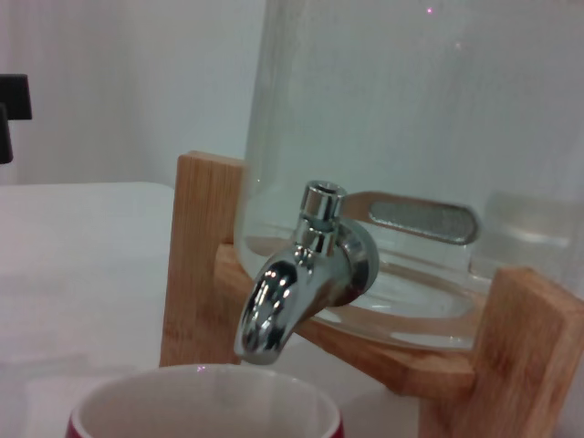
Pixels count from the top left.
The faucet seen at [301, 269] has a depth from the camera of 7.0 inches.
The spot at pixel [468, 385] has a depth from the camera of 8.1 inches.
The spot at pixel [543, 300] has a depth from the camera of 7.1 inches.
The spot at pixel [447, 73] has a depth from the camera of 7.5 inches.
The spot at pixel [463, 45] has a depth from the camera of 7.4 inches.
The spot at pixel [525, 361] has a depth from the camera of 7.4 inches.
